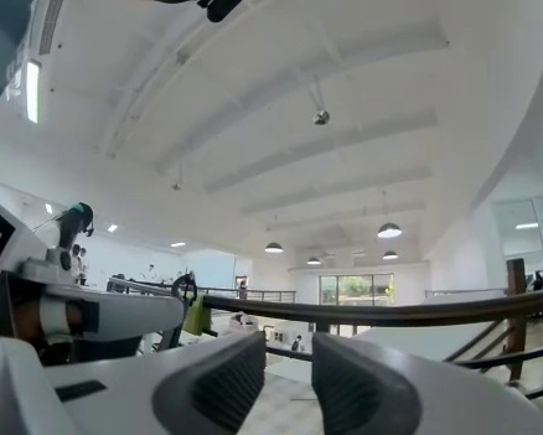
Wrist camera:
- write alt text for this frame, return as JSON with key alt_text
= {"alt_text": "Wide-angle wrist camera view of a large indoor space with hanging dome lamps, a railing across the middle, part of a robot arm at left and dark gripper fingers at the bottom."}
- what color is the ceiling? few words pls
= White
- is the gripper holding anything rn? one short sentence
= No, there's nothing visible between the gripper fingers.
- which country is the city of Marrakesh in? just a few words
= Morocco
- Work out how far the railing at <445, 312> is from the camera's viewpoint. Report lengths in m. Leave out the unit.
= 0.43
